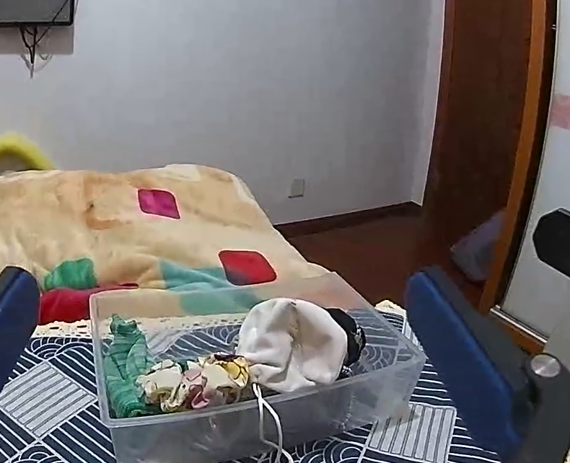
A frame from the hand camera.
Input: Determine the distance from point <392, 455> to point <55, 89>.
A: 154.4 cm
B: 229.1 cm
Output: A: 154.4 cm
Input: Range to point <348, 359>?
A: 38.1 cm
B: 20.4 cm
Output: A: 38.1 cm
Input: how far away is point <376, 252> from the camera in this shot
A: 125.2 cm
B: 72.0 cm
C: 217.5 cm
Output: C: 217.5 cm
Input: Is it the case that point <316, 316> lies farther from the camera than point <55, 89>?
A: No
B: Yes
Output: A: No
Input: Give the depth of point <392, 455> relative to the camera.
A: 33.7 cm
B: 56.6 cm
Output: A: 33.7 cm
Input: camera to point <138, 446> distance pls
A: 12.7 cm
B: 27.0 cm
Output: B: 27.0 cm
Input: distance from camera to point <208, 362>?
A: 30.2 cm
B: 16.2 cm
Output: A: 30.2 cm
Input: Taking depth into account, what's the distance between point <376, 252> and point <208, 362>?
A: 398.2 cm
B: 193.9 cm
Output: B: 193.9 cm
